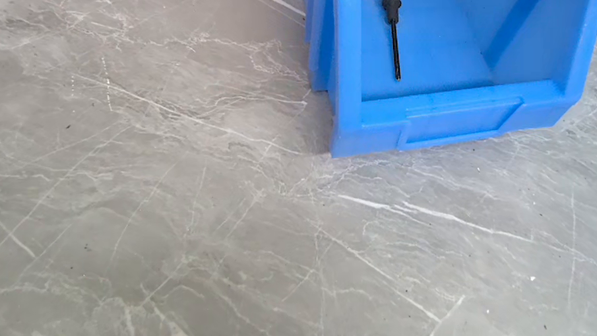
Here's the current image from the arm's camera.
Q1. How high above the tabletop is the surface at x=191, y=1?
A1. Its height is 0 millimeters.

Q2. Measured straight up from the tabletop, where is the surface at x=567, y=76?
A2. It's 74 millimeters up.

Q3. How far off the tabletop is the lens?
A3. The camera is at 256 millimeters.

